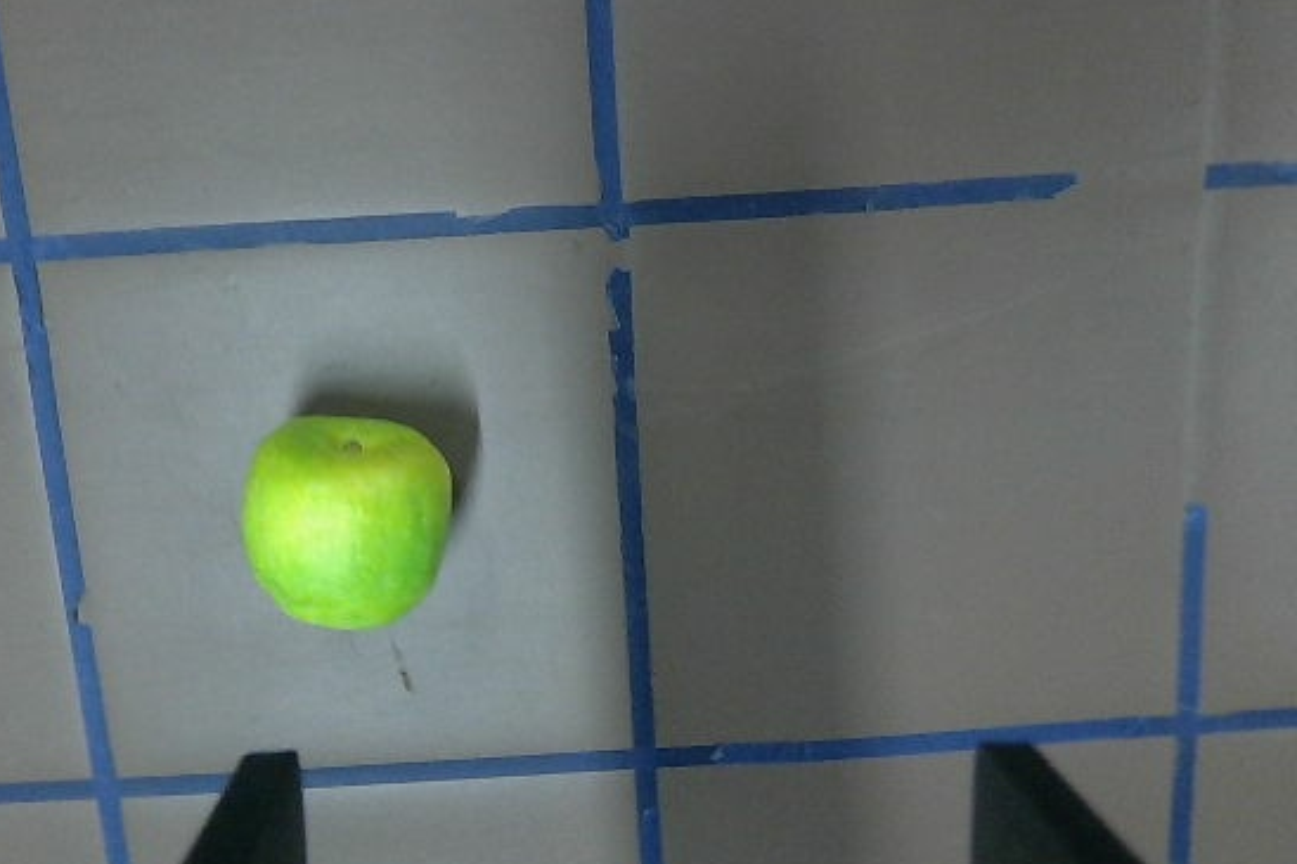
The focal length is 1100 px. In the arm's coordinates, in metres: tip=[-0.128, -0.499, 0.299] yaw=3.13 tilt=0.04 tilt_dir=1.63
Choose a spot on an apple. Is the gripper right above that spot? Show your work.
Apple: pixel (346, 493)
Where the gripper would land: (578, 400)
Gap right in the picture ≈ -0.085 m
Gap up in the picture ≈ -0.019 m
Picture right, in the arm's axes = (cos(yaw), sin(yaw)) = (cos(3.13), sin(3.13)) = (-1.000, 0.012)
Picture up, in the arm's axes = (-sin(yaw), cos(yaw)) = (-0.012, -1.000)
Move = gap right × picture right + gap up × picture up = -0.085 × (-1.000, 0.012) + (-0.019) × (-0.012, -1.000) = (0.085, 0.018) m
Goal = tip + move = (-0.128, -0.499) + (0.085, 0.018) = (-0.043, -0.481) m
Length of the move = √(0.085² + 0.018²) = 0.087 m
Lined up (within 0.02 m)? 0.087 ≥ 0.02, so no
